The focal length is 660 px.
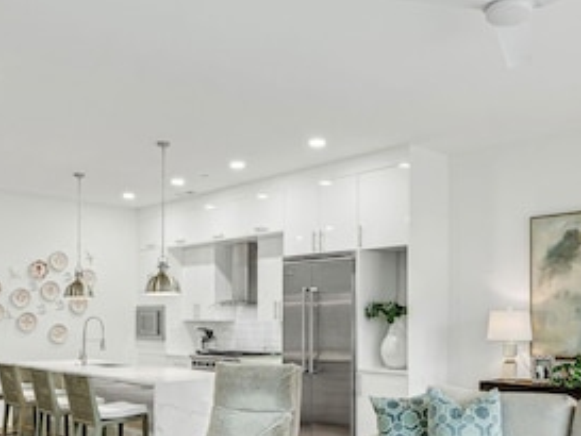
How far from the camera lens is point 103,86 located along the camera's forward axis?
446cm

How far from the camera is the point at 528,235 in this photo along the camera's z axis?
5764 mm

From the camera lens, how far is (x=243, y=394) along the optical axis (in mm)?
3861

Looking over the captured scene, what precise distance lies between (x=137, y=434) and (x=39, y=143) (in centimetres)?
269

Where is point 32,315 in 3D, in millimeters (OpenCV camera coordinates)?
(-3229, 1249, 8175)

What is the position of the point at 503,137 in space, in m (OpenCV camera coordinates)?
(1.84, -0.67, 5.81)

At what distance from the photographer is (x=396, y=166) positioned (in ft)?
19.9

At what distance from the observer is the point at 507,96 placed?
475 cm

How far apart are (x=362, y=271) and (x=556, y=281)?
1731mm

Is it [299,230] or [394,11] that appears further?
[299,230]

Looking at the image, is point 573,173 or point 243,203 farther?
point 243,203

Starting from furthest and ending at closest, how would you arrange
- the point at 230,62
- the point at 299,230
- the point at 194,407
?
1. the point at 299,230
2. the point at 194,407
3. the point at 230,62

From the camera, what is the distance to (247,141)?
586cm

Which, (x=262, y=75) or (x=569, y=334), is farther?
(x=569, y=334)

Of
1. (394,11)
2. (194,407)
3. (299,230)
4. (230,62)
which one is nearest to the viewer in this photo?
(394,11)

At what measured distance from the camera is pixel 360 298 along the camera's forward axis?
6205mm

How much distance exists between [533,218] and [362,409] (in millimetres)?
2338

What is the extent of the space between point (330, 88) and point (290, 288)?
113 inches

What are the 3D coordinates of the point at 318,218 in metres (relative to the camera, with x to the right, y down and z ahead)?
(0.28, 0.02, 6.73)

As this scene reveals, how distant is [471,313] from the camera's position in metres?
6.02

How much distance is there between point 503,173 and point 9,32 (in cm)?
421

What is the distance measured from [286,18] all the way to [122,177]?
4.26 meters

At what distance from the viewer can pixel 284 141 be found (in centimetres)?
587
